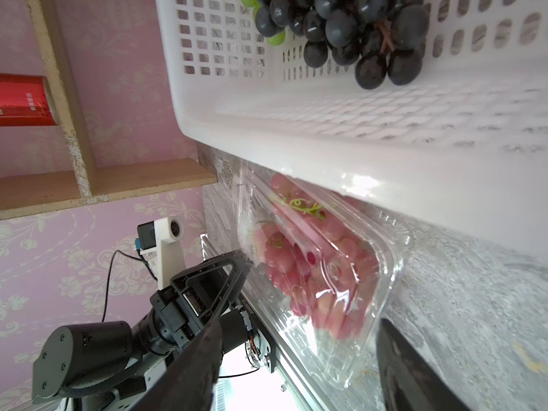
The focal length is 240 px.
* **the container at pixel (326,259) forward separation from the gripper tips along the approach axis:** 10 centimeters
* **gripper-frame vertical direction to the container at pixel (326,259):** down
